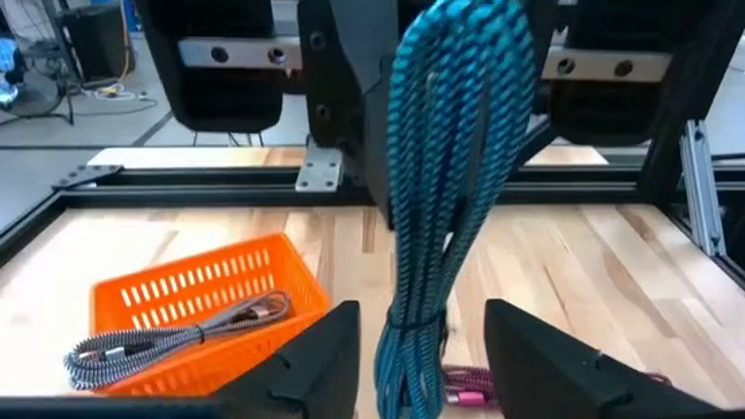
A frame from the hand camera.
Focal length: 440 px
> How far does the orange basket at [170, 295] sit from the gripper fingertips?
Approximately 12.0 in.
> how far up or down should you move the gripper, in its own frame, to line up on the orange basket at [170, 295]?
Down: 4.3 in.
